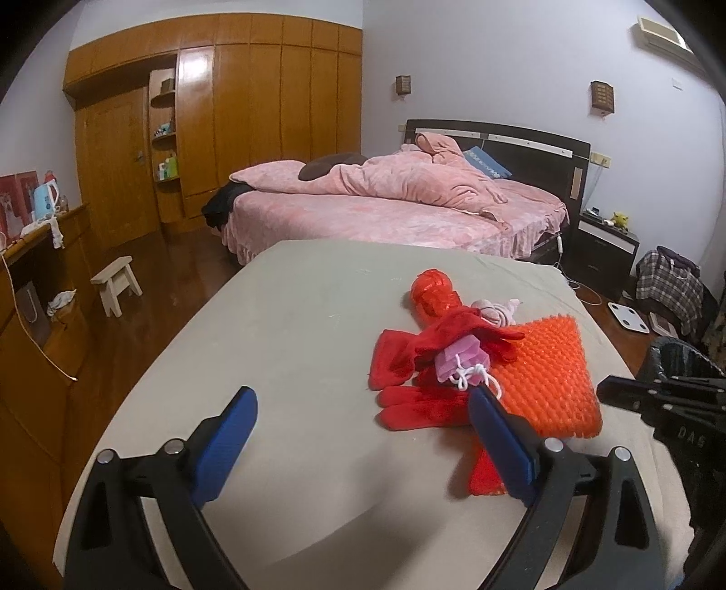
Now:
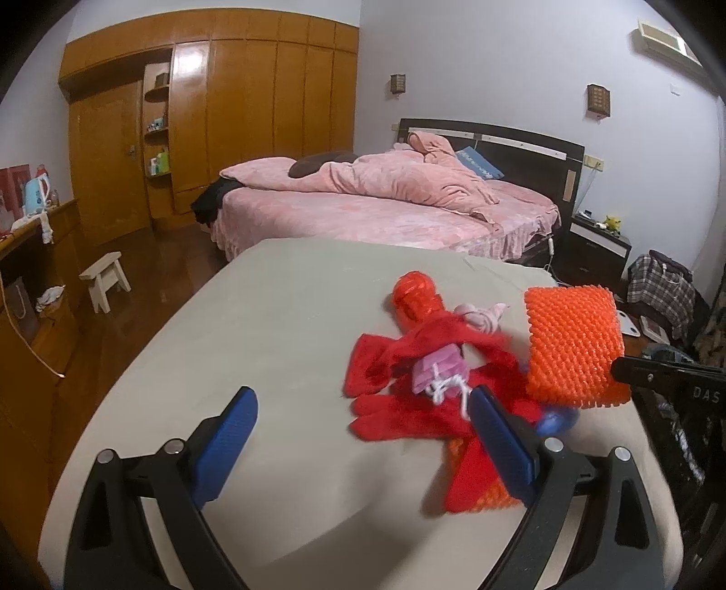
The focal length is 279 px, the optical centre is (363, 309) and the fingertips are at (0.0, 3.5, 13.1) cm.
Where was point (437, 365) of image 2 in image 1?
[459, 355]
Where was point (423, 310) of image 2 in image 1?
[441, 306]
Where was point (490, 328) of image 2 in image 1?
[505, 322]
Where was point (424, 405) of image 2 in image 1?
[448, 394]
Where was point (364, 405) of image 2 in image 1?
[389, 396]
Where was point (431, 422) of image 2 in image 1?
[455, 409]
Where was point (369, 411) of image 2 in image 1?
[394, 402]
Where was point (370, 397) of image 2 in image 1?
[395, 389]
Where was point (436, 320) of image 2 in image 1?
[455, 314]
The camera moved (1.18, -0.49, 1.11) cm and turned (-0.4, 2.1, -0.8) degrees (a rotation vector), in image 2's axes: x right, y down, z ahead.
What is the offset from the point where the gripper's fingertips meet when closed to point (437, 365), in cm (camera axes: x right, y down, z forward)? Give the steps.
In image 1: (459, 355)
Lens distortion: too large to triangulate
Depth by eye ≈ 19.3 cm
Right of the camera ≈ 5.4 cm
Down from the camera ≈ 4.0 cm
Offset = (right, down, depth) − fingertips = (5.4, 4.0, 19.3) − (0.0, 3.5, 13.1) = (5.4, 0.5, 6.2) cm
Is that point where the fingertips would close? no
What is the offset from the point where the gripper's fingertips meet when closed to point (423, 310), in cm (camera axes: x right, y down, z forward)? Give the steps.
In image 1: (441, 306)
Lens distortion: small
Corrected for the turn = (441, 306) rotated by (0.4, -2.1, 0.8) degrees = (430, 305)
Shift in x = 430 − 423 = 7 px, too small to triangulate
Depth by eye ≈ 27.9 cm
Right of the camera = (x − centre x) × depth / focal length = (423 − 363) × 27.9 / 279 = 6.0 cm
Down from the camera = (y − centre y) × depth / focal length = (310 − 309) × 27.9 / 279 = 0.1 cm
Offset = (right, down, depth) − fingertips = (6.0, 0.1, 27.9) − (0.0, 3.5, 13.1) = (6.0, -3.4, 14.8) cm
Is that point where the fingertips would close? no
